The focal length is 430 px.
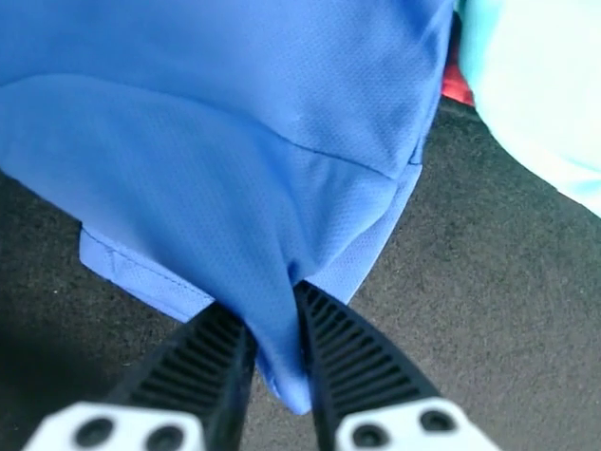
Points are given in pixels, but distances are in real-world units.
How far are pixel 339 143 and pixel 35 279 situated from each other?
14.0cm

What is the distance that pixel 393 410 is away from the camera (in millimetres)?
79

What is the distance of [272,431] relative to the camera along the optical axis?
0.701 feet

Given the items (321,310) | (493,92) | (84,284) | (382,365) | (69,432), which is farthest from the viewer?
(84,284)

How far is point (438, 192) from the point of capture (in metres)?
0.196

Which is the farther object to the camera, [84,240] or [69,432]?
[84,240]

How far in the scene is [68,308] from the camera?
0.188 m

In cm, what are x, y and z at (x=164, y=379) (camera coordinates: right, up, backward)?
(-2.7, -3.1, -8.8)

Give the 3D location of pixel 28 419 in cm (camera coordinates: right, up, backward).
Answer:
(-12.5, -8.9, -19.8)

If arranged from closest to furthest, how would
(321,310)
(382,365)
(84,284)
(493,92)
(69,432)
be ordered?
(69,432), (382,365), (321,310), (493,92), (84,284)

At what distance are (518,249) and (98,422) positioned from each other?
19.3 centimetres

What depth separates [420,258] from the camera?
0.202 meters

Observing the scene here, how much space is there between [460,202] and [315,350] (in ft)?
0.417

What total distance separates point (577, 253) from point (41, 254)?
24.5cm

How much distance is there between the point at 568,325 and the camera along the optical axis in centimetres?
22.0

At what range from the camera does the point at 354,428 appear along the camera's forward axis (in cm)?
7.6

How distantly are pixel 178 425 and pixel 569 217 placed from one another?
0.665 feet

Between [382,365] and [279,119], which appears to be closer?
[382,365]

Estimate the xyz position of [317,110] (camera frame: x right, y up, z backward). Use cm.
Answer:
(0.6, 4.2, -15.7)

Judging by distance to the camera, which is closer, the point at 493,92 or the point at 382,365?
the point at 382,365

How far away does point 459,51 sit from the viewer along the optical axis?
0.502ft

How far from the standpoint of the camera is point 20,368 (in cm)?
19.2

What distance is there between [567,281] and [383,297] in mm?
93
